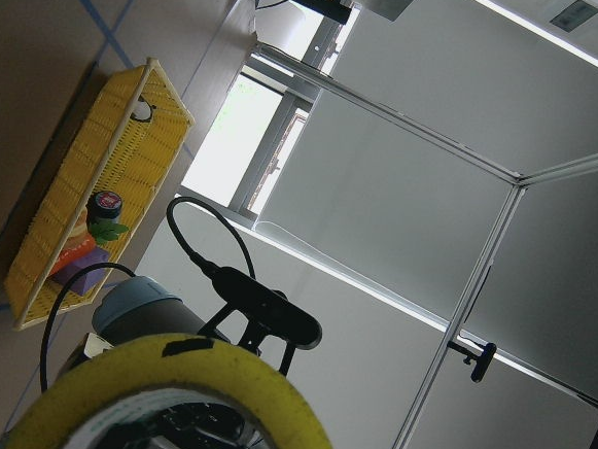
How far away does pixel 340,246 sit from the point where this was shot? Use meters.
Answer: 2.67 metres
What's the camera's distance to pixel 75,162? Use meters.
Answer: 0.63 metres
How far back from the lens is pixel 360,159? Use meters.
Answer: 2.69 metres
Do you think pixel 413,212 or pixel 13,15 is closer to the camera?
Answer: pixel 13,15
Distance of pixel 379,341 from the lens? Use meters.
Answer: 2.62 metres
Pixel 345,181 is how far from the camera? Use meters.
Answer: 2.68 metres
